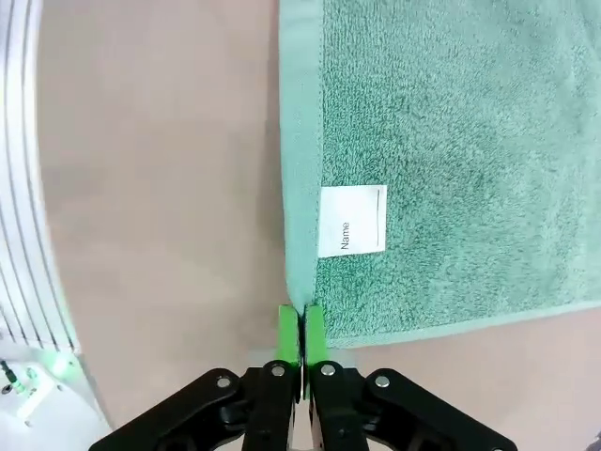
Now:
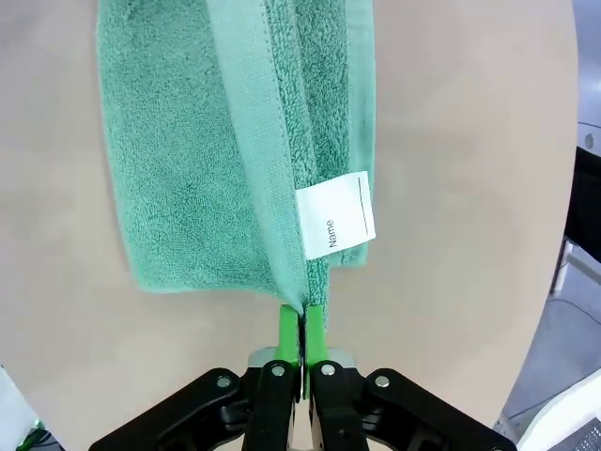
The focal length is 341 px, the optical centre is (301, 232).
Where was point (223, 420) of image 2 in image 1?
on the gripper
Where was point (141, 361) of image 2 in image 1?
hidden
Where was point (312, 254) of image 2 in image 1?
moved
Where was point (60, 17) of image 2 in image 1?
out of view
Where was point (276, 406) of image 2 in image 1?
on the gripper
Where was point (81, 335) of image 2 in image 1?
hidden
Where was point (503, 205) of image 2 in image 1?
out of view
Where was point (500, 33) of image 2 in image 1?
out of view
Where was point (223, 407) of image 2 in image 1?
on the gripper
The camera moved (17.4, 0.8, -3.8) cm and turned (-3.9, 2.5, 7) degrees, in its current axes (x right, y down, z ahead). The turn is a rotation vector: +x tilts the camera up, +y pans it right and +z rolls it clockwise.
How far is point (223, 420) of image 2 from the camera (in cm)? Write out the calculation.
In image 1: it moves with the camera, so can't triangulate
Estimated depth ≈ 9.0 cm
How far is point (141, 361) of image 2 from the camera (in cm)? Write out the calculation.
In image 1: hidden, so can't triangulate
Estimated depth ≈ 25.2 cm
